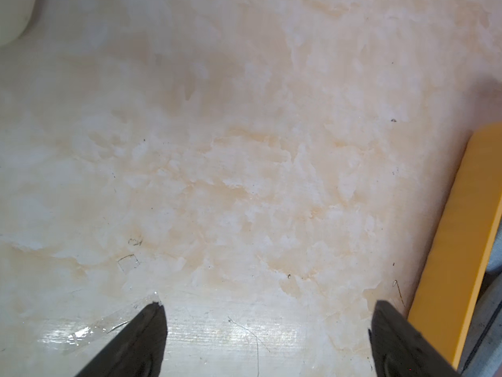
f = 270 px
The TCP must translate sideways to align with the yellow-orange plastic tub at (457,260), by 20.8cm right.
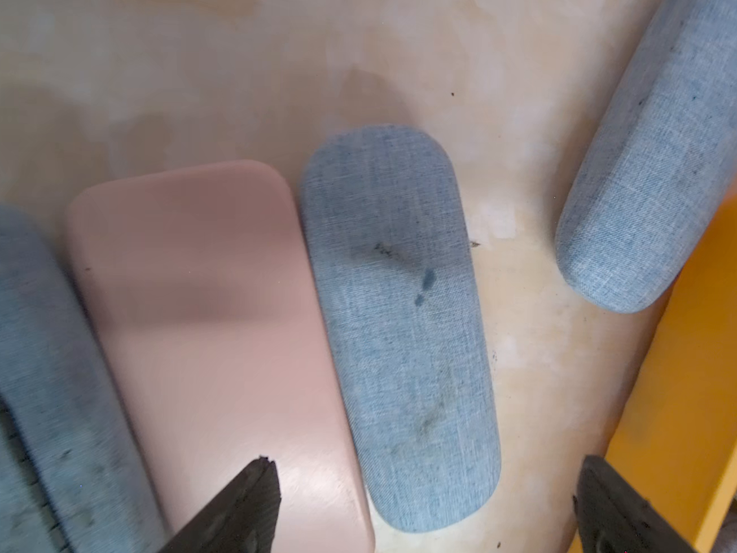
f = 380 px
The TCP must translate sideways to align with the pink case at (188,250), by 7.2cm left.
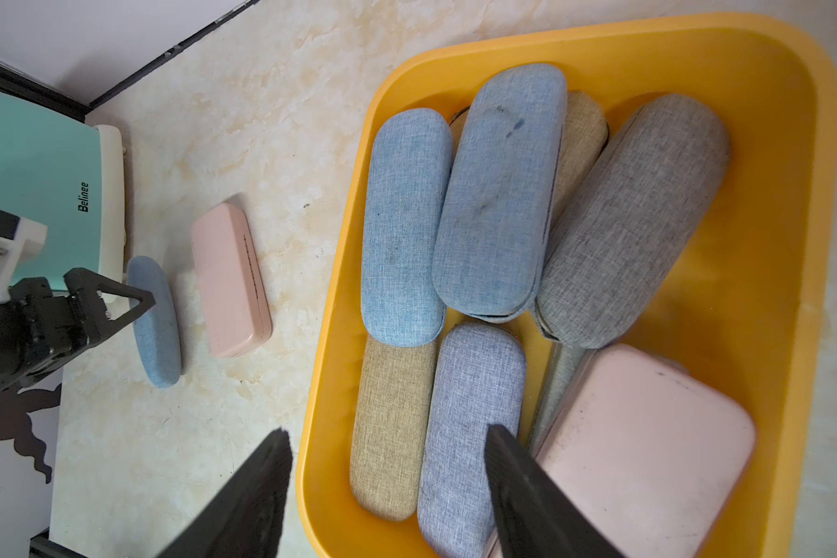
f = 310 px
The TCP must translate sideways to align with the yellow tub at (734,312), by 19.1cm right.
